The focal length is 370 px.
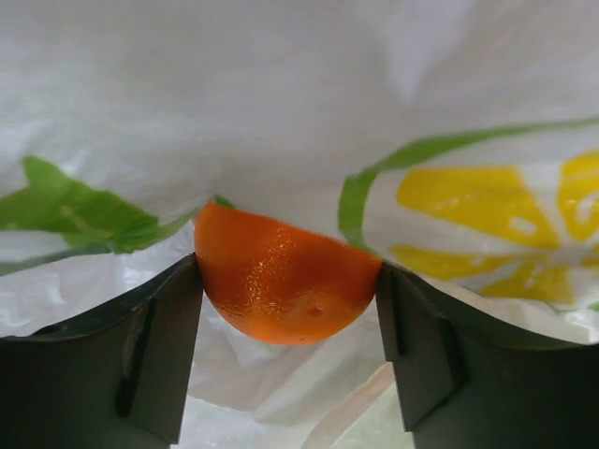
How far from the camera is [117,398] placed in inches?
3.03

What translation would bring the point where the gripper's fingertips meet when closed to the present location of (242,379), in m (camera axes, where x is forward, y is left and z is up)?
(0.060, 0.031, -0.071)

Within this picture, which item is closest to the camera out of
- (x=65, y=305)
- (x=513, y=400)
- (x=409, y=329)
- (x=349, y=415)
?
(x=513, y=400)

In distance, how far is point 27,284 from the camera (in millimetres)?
168

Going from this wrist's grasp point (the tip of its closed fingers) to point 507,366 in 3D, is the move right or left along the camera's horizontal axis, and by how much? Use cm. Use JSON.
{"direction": "right", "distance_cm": 3.7}

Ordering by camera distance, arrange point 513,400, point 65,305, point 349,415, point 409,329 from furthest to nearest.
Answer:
1. point 349,415
2. point 65,305
3. point 409,329
4. point 513,400

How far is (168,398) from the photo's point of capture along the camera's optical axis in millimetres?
105

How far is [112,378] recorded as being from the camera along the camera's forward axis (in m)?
0.07

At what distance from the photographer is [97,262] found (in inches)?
6.76

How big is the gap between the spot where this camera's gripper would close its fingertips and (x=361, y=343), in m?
0.10

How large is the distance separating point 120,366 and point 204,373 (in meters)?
0.14

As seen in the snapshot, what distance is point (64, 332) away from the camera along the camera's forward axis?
7.2cm

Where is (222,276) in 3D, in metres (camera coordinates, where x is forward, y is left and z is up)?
(0.126, 0.027, -0.018)

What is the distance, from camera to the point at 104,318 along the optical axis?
0.08 m

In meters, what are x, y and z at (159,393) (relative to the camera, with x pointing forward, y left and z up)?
(0.099, 0.038, -0.046)

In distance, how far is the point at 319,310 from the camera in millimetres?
128

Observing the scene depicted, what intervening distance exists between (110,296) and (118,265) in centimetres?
1.7

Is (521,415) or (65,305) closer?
(521,415)

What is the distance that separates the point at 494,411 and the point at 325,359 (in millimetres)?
160

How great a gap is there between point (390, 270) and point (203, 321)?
0.11 metres

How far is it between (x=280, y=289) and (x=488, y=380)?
7.0 cm

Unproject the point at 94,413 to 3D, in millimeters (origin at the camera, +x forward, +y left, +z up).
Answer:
(70, 40, -37)

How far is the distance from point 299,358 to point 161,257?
0.10 meters

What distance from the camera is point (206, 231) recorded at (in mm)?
130

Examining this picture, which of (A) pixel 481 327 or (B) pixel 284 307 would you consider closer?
(A) pixel 481 327

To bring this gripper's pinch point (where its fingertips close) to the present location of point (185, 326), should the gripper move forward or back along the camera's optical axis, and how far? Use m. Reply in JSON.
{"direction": "back", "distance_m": 0.030}
